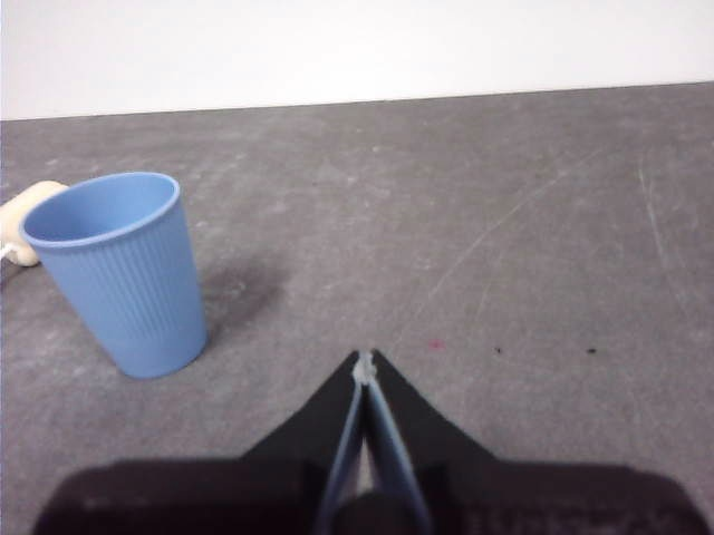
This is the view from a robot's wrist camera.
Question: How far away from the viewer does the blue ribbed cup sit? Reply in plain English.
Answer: The z-distance from the camera to the blue ribbed cup is 9.7 in.

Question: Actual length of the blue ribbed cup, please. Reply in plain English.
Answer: The overall length of the blue ribbed cup works out to 4.8 in.

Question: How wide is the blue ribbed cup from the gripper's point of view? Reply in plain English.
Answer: To fit around the blue ribbed cup, the fingers should spread 2.8 in.

